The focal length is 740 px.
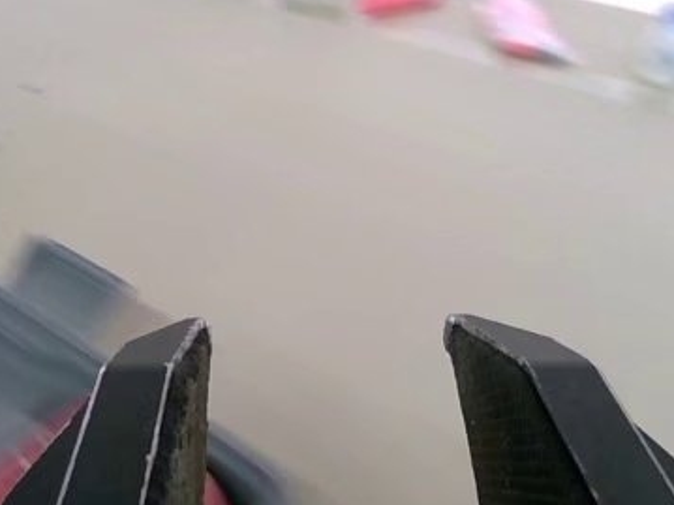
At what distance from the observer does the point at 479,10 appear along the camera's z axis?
1.965 feet

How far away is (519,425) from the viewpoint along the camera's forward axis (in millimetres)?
77

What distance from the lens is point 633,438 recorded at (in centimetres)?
6.8

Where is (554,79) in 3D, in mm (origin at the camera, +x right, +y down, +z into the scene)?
(132, -105, 473)

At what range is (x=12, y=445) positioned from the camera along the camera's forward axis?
0.551 ft

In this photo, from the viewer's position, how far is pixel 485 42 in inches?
20.86

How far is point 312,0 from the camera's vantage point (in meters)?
0.588

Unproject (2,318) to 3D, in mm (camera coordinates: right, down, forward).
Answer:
(-100, 19, 210)

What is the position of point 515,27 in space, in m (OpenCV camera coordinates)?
(0.128, -0.164, 0.563)

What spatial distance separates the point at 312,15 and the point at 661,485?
52.5 centimetres

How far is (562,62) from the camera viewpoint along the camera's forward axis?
0.499 meters

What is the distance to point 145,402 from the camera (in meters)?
0.069

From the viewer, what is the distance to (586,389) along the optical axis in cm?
7.4
